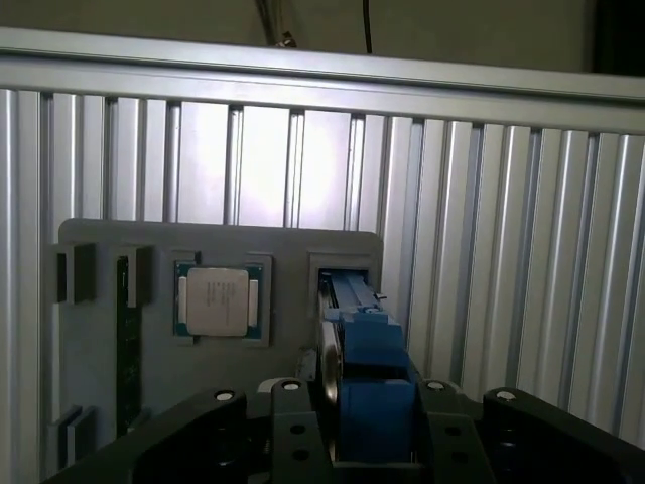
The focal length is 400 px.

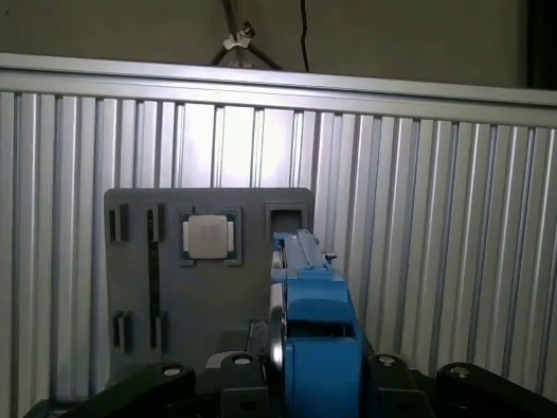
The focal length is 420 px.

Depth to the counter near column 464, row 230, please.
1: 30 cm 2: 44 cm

2

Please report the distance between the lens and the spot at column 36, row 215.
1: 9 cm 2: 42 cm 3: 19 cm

2

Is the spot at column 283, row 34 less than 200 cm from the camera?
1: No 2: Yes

2

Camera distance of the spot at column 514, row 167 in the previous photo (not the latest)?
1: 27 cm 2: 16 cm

1

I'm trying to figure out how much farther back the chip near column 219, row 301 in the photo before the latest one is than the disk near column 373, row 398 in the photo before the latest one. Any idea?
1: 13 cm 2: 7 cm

1

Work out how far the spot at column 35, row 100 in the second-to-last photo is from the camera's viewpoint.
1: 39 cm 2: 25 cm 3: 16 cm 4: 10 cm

2

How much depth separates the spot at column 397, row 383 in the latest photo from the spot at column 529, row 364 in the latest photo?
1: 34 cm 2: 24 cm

1

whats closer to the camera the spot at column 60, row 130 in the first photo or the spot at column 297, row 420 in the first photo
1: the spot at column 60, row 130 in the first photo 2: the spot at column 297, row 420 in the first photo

2

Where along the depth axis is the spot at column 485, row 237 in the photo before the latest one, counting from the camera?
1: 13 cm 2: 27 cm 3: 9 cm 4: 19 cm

2

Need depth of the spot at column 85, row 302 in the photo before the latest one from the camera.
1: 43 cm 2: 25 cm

2

